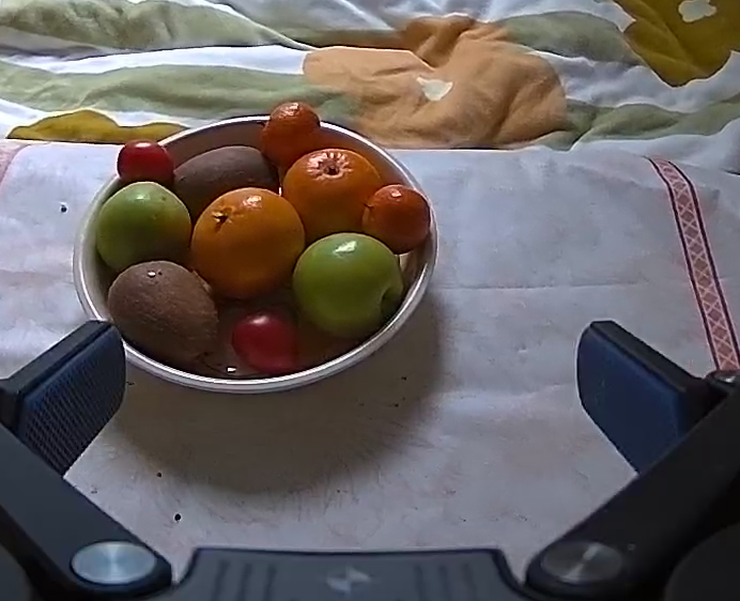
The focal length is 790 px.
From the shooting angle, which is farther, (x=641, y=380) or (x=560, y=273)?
(x=560, y=273)

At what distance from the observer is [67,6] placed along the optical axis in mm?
891

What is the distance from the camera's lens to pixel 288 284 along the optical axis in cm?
41.4

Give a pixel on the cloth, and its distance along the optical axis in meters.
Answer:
(504, 404), 0.401 meters

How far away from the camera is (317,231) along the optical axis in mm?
432

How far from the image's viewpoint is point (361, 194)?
0.431 metres

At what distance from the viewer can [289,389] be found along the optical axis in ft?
1.333

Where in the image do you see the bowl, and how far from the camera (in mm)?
(420,283), 405 mm

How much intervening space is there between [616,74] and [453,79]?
18.3 cm

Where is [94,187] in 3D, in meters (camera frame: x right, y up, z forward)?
(-0.179, 0.069, 0.493)

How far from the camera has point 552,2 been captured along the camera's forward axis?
0.871m

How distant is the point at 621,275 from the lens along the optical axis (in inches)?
17.75

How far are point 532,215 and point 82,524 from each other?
17.27 inches

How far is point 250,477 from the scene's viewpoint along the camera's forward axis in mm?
376

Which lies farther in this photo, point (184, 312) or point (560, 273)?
point (560, 273)

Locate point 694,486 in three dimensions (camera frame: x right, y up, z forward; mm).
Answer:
(32, -20, 74)

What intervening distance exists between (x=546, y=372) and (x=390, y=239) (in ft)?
0.355

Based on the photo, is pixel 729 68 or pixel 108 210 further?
pixel 729 68

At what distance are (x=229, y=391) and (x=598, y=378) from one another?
259mm
